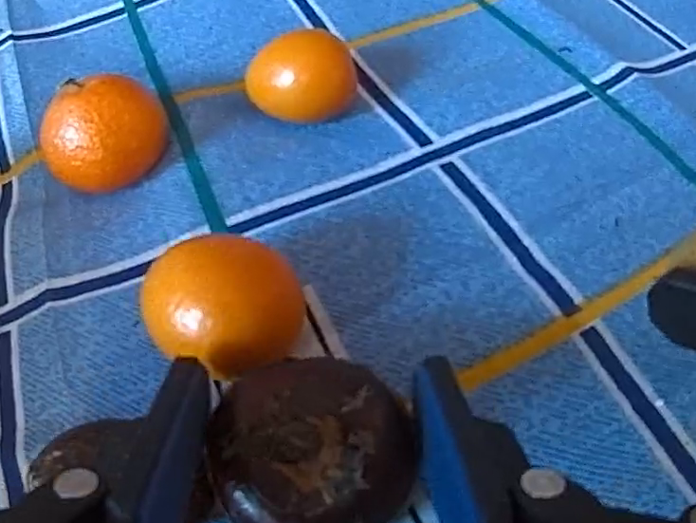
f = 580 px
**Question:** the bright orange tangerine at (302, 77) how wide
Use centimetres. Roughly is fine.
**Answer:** 4cm

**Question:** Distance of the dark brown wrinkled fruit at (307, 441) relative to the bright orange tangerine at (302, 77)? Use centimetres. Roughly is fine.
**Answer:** 13cm

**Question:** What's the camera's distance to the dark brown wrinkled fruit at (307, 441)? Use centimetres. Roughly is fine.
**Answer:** 10cm

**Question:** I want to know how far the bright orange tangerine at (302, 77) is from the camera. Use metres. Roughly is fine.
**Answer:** 0.20m

